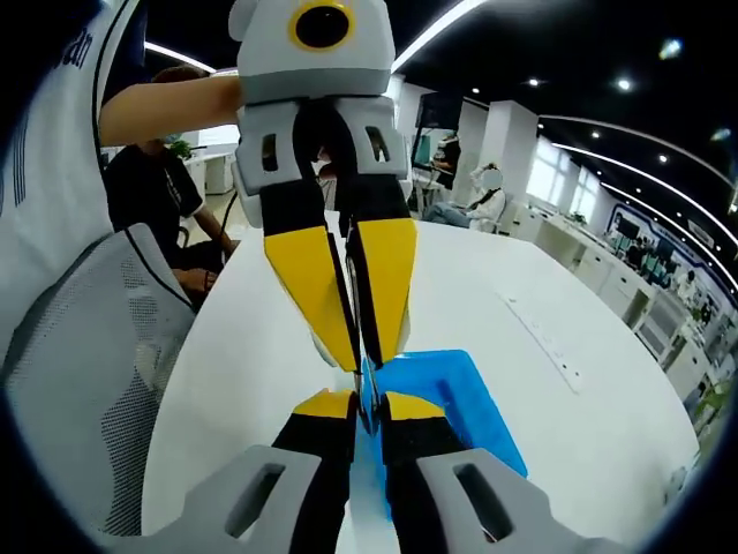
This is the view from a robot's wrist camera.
Distance from camera to the container at (x=451, y=398): does it exceed 0.6 m?
Answer: no
How far is the spot at pixel (x=413, y=99) from where the picture was taken? I need it in meters.
Answer: 3.439 m
Estimate the true distance between the container at (x=451, y=398) and the spot at pixel (x=460, y=270). I need it in meters.
Answer: 0.377 m
In three-dimensional space, how far apart are the spot at pixel (x=413, y=99) and the spot at pixel (x=524, y=260)? I need it in meters.
Answer: 4.178 m
In this photo, does the spot at pixel (x=460, y=270) lie less than 0.3 m from the point the shot was taken from?
Answer: no
The spot at pixel (x=522, y=199) — depth? I need it in meters.
Answer: 3.833 m
How much further from the lens than the spot at pixel (x=393, y=432) is the spot at pixel (x=524, y=260)? I need it in meters.
Answer: 0.687 m
I'd like to know the distance between the spot at pixel (x=475, y=223) and the spot at pixel (x=233, y=268). I need it in meters.
Answer: 2.193 m
